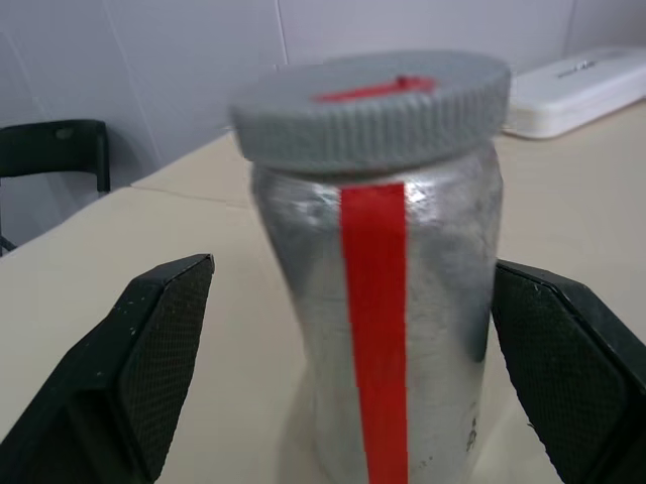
Find the depth of point (x=361, y=330). Tell me briefly. -> 7.1 cm from the camera.
At what distance from the camera does the silvery red-striped cylindrical jar at (x=389, y=304) appear? Tell me briefly. -> Approximately 6.8 cm.
Tell me the distance from the viewpoint to point (x=293, y=469). Tell me briefly. -> Looks like 11.5 cm.
Estimate the camera's range to point (x=267, y=160). Tell me briefly. -> Close to 6.9 cm.
Can you measure the silvery red-striped cylindrical jar at (x=389, y=304) to point (x=372, y=205)? Answer in a sentence. -> That's roughly 1.8 cm.
Depth reading at point (x=372, y=205)? Tell me briefly. -> 6.0 cm from the camera.
I'd like to know the distance between point (x=519, y=276) and point (x=267, y=160). Tell me briefly. -> About 5.6 cm apart.
Looking at this photo, what's the depth of point (x=588, y=418)? Tell me briefly. -> About 6.3 cm from the camera.
